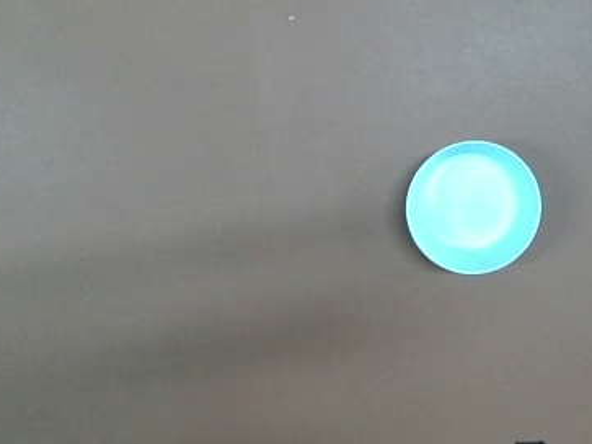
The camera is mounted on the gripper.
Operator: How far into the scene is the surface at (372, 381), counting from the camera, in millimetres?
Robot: Around 626 millimetres
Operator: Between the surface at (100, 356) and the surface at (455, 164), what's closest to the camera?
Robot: The surface at (455, 164)
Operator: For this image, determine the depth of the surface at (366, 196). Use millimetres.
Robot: Around 601 millimetres
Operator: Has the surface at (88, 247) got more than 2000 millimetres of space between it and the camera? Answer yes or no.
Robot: No
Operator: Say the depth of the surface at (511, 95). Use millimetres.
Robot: Around 563 millimetres
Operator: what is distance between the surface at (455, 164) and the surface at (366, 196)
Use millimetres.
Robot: Around 90 millimetres
